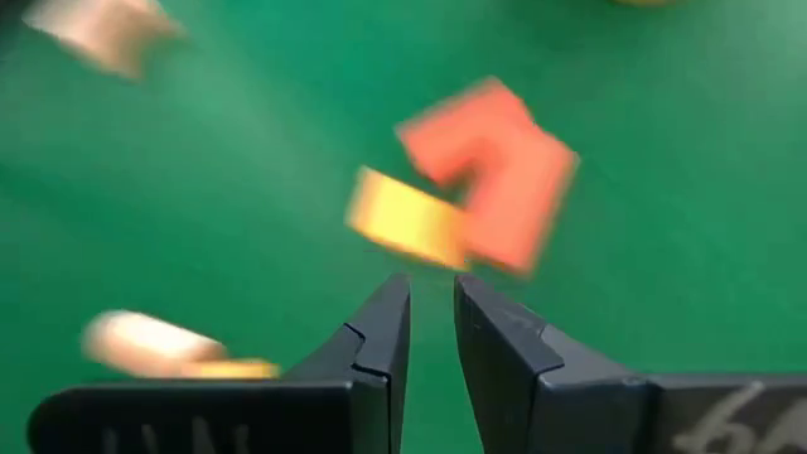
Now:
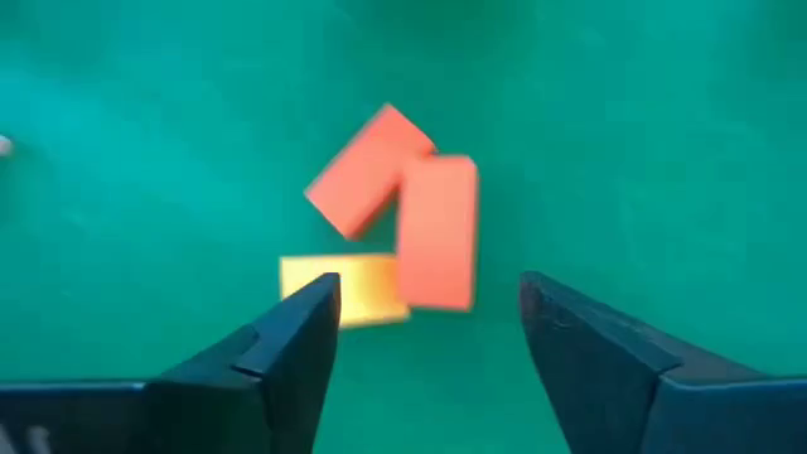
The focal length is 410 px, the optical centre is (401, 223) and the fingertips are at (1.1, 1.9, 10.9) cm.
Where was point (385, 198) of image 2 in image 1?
[462, 163]
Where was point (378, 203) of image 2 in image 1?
[455, 165]
